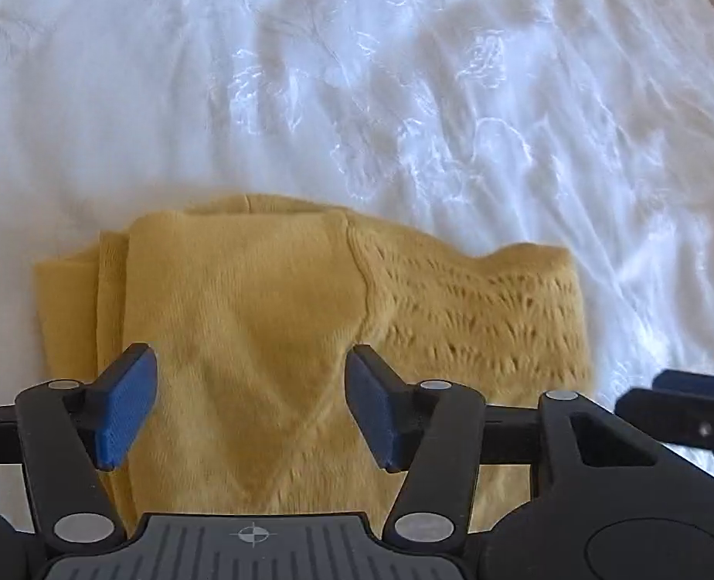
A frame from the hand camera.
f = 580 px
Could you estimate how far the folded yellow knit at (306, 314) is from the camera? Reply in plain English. I'd say 19.7 cm.
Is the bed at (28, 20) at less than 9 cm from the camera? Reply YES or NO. NO
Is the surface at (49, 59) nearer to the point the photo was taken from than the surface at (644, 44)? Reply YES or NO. YES
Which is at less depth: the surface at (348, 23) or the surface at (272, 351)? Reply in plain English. The surface at (272, 351) is nearer the lens.
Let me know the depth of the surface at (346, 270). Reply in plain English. 21.1 cm, roughly.
